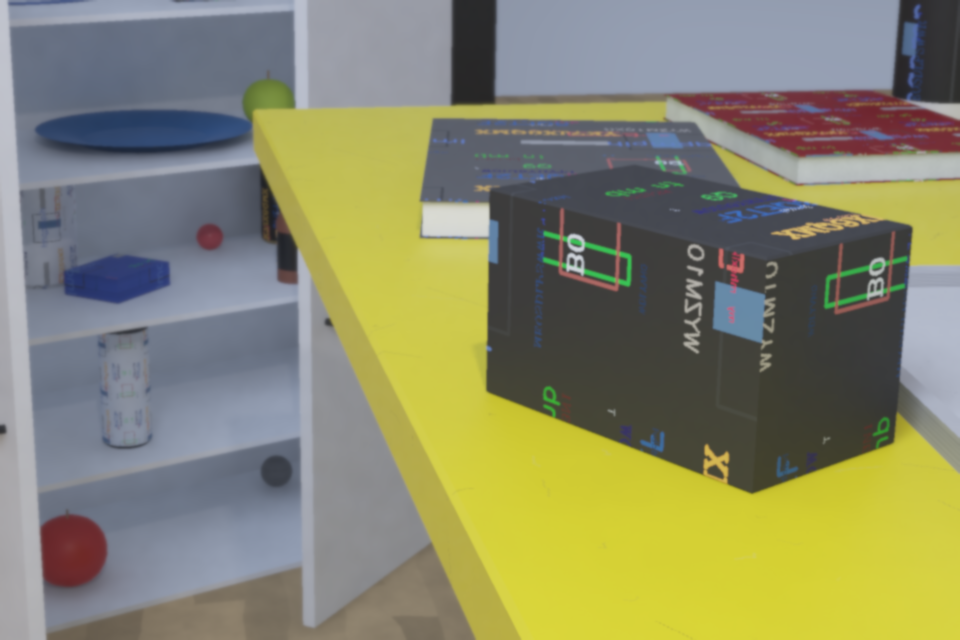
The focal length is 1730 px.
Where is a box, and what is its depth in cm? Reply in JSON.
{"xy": [698, 320], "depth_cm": 51.5}
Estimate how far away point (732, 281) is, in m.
0.502
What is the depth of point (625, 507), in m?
0.500
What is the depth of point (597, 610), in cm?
43.5
